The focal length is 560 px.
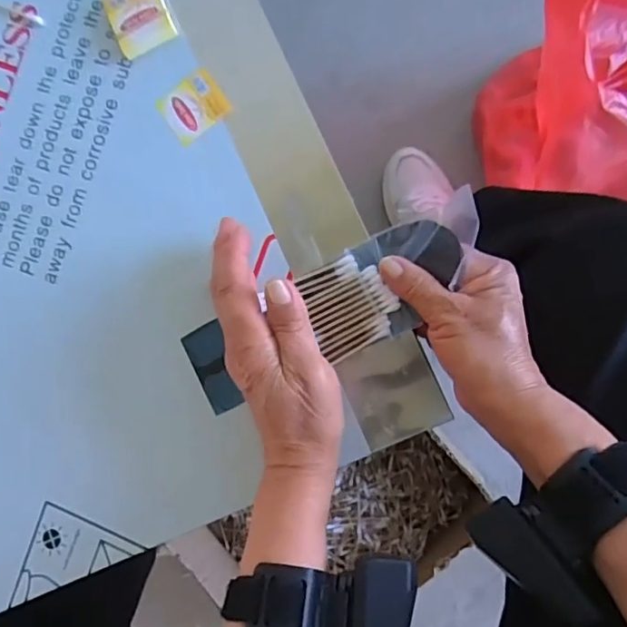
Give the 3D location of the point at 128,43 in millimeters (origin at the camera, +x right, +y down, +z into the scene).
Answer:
(-130, -190, 398)

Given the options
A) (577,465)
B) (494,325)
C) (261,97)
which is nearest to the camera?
(577,465)

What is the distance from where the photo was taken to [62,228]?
0.407 metres

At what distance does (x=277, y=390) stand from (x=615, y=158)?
1.646ft

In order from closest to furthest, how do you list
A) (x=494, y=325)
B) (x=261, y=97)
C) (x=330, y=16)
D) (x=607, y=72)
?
(x=494, y=325) → (x=261, y=97) → (x=607, y=72) → (x=330, y=16)

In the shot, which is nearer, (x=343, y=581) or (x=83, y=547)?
(x=343, y=581)

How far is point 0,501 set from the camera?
0.428m

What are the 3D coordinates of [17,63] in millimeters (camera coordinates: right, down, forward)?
(-219, -185, 419)

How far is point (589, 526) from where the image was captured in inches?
10.61

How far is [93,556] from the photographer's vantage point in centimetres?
38.5

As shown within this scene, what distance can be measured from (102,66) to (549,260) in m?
0.349

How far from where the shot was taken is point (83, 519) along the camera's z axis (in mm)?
391

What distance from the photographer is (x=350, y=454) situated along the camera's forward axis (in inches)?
14.21

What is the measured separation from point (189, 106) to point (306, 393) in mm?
228

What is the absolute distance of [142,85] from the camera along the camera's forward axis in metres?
0.403

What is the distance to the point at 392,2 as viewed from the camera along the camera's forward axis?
0.915 m

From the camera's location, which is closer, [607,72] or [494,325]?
[494,325]

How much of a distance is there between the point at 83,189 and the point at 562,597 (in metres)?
0.397

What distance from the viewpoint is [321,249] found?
37.5cm

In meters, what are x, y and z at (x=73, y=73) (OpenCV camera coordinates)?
(-0.176, -0.175, 0.413)

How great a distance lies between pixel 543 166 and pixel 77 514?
594mm

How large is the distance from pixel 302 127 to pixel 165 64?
110mm

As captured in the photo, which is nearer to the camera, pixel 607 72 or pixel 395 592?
pixel 395 592
